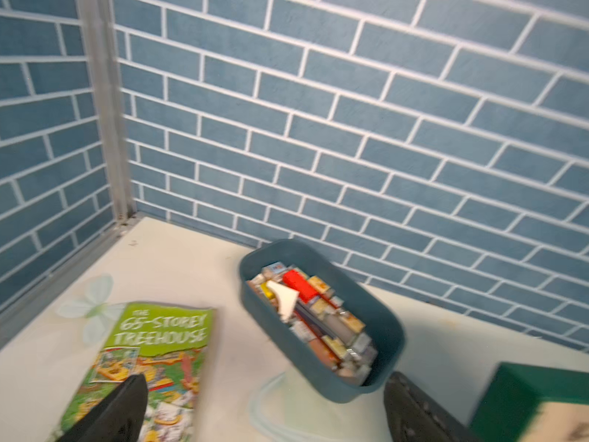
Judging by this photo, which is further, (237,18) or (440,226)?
(440,226)

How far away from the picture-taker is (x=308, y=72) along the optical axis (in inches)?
14.29

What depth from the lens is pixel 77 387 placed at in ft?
0.764

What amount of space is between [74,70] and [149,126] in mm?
123

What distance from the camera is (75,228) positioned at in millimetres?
424

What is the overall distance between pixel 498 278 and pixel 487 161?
0.796 feet

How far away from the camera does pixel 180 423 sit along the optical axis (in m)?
0.222

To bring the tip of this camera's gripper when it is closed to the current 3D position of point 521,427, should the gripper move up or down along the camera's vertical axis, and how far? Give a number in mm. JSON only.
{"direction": "down", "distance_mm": 65}

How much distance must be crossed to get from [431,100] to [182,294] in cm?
45.7

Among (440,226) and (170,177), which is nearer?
(170,177)

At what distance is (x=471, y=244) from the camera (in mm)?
499

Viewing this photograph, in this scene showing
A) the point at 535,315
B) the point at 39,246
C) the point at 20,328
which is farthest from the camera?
the point at 535,315

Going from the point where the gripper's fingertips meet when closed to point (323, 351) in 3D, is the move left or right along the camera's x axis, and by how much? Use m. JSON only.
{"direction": "right", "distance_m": 0.050}

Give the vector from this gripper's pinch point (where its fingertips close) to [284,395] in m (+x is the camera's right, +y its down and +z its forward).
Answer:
(-0.002, 0.151, 0.212)

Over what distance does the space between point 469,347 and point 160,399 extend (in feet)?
1.746

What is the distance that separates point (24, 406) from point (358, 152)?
50.8cm

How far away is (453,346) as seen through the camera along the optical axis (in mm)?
478

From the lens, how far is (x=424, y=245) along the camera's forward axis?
0.504 metres

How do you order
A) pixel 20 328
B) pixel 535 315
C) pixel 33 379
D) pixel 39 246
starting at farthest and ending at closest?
pixel 535 315, pixel 39 246, pixel 20 328, pixel 33 379

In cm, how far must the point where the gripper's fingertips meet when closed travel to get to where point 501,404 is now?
18.6

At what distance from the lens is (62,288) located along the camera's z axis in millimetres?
320

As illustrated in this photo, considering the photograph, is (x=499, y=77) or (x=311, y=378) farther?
(x=499, y=77)

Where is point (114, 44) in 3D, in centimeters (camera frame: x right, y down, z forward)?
(-25.8, -23.5, 33.9)

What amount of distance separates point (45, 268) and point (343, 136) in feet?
1.770

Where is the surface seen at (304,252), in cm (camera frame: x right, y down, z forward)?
(1.5, 5.8, 47.4)

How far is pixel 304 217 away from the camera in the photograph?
47.9 centimetres

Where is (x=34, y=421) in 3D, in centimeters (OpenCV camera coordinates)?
(-25.6, 18.4, 20.1)
